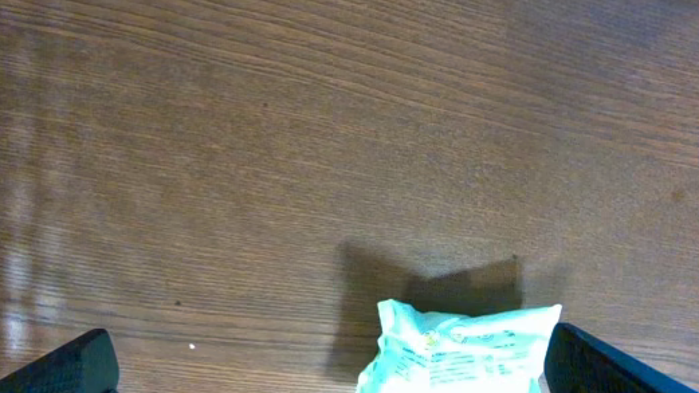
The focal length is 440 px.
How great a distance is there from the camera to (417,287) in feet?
0.921

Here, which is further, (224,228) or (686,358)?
(686,358)

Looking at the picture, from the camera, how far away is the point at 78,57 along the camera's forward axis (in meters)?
0.222

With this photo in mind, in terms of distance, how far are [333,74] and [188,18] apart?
8.3 cm

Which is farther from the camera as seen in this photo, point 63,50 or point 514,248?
point 514,248

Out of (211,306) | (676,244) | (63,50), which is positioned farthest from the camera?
(676,244)

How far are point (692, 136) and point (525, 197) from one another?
126 millimetres

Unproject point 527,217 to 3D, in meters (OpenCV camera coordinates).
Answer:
(0.116, 0.014, 0.287)

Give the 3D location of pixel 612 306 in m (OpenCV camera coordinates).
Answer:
(0.185, 0.078, 0.311)

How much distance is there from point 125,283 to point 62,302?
36 millimetres

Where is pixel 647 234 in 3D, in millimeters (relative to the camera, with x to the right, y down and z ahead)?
(206, 26, 306)

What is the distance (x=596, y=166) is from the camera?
28.9 centimetres

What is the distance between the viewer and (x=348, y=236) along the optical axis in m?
0.266

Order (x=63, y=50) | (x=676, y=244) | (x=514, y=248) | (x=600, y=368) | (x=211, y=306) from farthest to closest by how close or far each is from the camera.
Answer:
1. (x=676, y=244)
2. (x=514, y=248)
3. (x=211, y=306)
4. (x=63, y=50)
5. (x=600, y=368)

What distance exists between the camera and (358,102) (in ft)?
0.832

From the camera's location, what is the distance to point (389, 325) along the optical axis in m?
0.251

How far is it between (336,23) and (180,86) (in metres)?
0.093

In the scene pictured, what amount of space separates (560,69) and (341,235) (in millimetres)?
170

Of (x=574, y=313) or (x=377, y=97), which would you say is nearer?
(x=377, y=97)

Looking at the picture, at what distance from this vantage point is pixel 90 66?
0.736 feet

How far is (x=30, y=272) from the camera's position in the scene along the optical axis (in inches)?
9.28

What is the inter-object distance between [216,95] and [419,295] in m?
0.174

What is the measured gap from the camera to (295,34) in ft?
0.790
